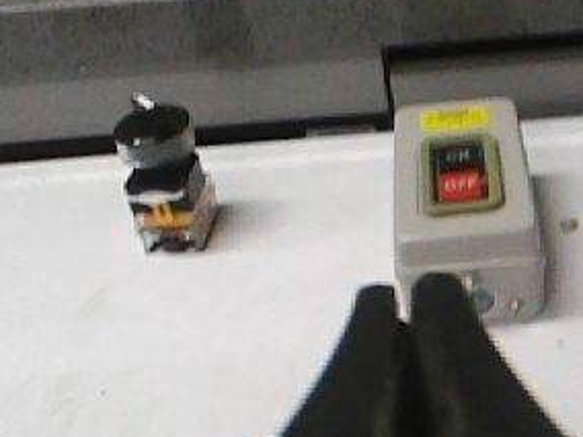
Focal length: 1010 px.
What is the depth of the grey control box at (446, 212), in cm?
40.8
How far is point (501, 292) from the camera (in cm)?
40.4
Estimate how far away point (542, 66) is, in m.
0.535
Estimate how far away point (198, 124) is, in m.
0.565
